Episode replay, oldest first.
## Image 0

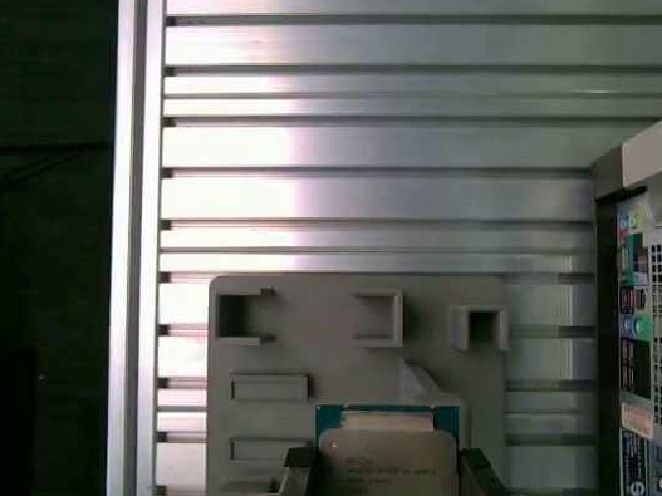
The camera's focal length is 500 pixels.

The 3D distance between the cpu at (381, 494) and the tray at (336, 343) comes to 22 centimeters.
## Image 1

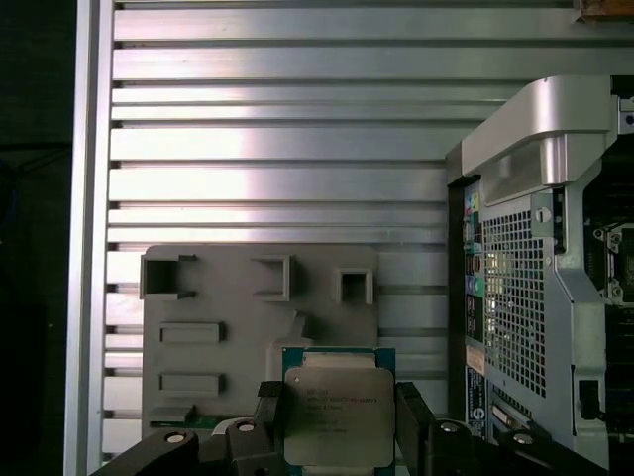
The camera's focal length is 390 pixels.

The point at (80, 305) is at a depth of 37 centimeters.
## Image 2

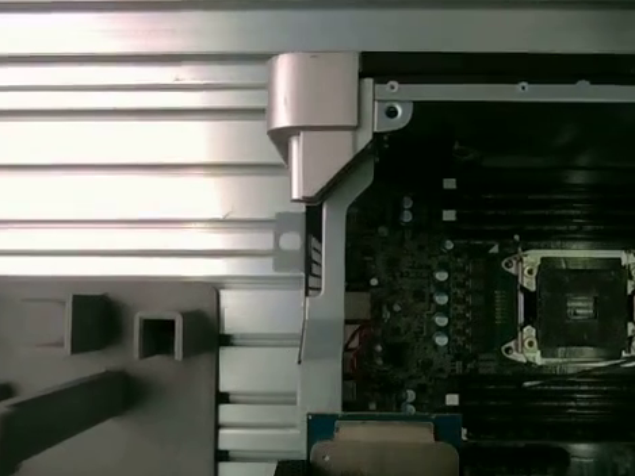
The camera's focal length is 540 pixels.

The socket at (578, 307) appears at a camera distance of 33 centimeters.
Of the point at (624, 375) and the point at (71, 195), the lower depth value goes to the point at (624, 375).
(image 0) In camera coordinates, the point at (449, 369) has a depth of 36 centimeters.
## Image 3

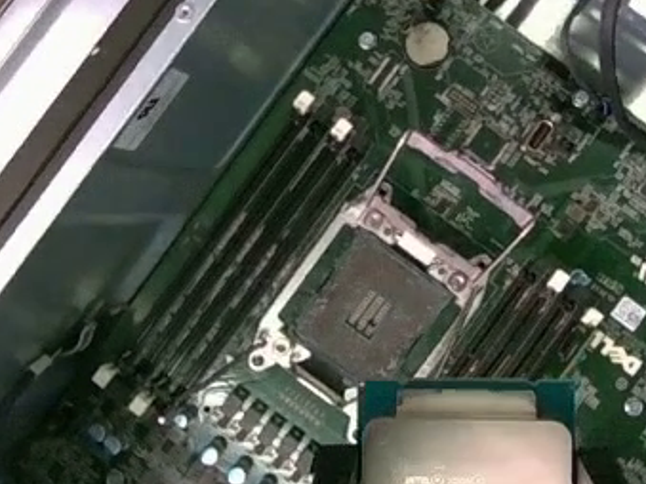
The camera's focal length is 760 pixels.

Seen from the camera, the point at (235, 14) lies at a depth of 22 centimeters.
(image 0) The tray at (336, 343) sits 36 centimeters from the camera.
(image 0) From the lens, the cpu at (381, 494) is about 15 centimeters away.
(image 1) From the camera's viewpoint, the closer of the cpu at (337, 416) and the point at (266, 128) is the cpu at (337, 416).
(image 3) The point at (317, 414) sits 35 centimeters from the camera.
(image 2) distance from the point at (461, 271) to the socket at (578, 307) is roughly 8 centimeters
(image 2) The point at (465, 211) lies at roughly 35 centimeters from the camera.
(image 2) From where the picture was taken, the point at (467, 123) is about 25 centimeters away.
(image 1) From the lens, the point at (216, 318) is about 37 centimeters away.
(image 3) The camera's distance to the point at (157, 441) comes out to 36 centimeters.
